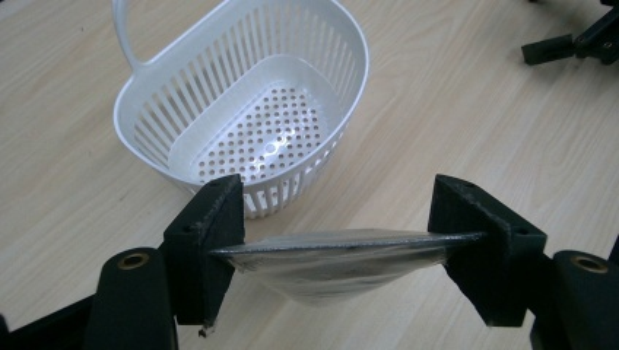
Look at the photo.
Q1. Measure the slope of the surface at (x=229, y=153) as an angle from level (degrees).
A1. 2

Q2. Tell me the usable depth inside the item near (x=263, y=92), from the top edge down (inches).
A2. 3.9

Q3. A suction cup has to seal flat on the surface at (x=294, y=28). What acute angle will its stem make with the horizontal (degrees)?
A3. 5

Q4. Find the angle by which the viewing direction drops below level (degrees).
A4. 69

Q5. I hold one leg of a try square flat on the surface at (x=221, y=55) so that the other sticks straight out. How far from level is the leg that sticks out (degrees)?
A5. 2

